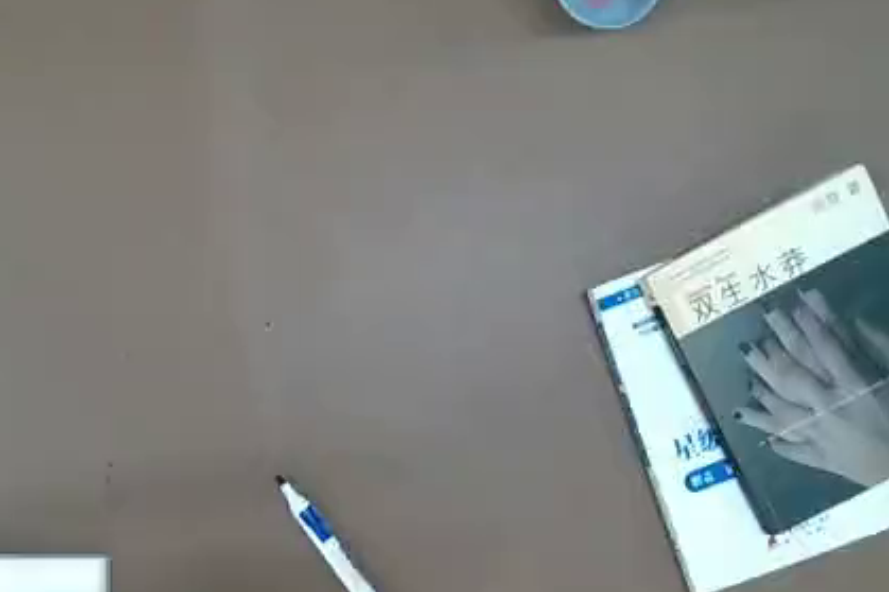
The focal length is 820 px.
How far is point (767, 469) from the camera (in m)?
0.583
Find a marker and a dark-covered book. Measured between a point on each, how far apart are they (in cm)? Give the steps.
Marker: at (310, 520), depth ≈ 58.9 cm
Dark-covered book: at (800, 321), depth ≈ 57.1 cm
Gap across the image ≈ 37.1 cm
Depth gap = 58.9 - 57.1 = 1.8 cm
Total distance = sqrt(gap across the image^2 + depth gap^2) = sqrt(37.1^2 + 1.8^2) = 37.1 cm
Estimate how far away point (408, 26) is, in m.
0.584
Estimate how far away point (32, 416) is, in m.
0.601
